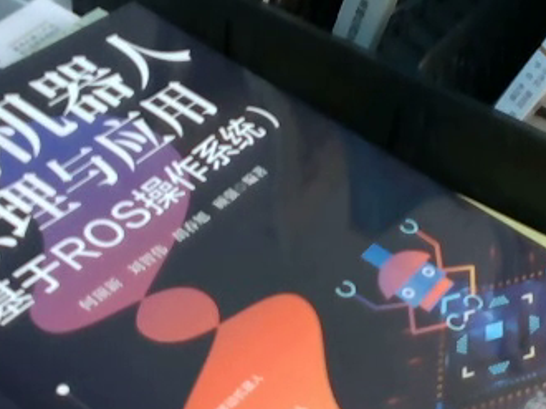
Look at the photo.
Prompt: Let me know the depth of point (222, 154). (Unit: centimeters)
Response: Somewhere near 36.2 centimeters.

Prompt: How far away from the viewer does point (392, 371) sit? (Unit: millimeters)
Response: 302 millimeters.

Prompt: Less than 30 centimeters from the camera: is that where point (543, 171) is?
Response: no

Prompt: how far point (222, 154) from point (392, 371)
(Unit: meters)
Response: Best guess: 0.106 meters.

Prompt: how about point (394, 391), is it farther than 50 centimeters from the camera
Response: no

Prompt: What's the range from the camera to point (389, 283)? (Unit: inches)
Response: Close to 12.9 inches.

